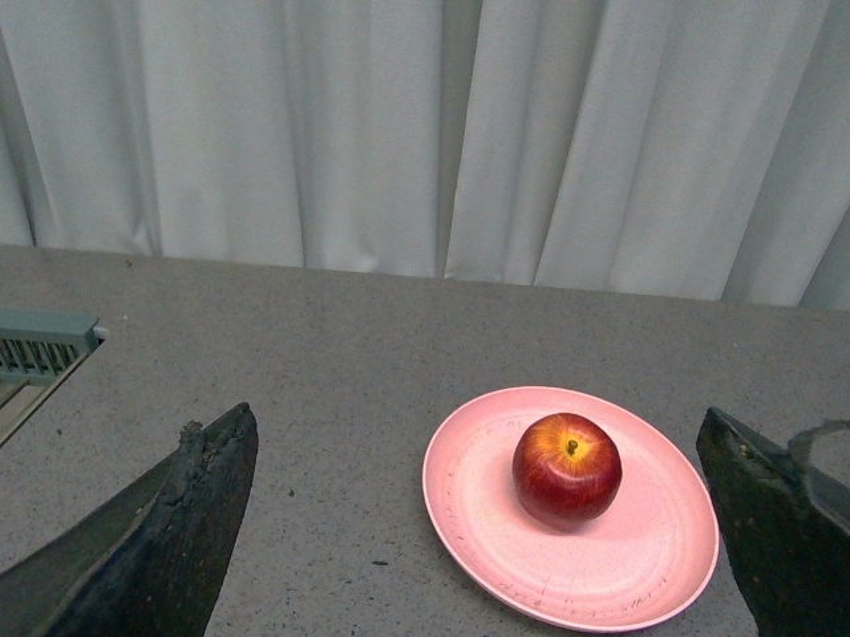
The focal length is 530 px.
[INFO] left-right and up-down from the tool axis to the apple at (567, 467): right: 92 mm, then down: 207 mm
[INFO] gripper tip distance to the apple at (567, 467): 299 mm
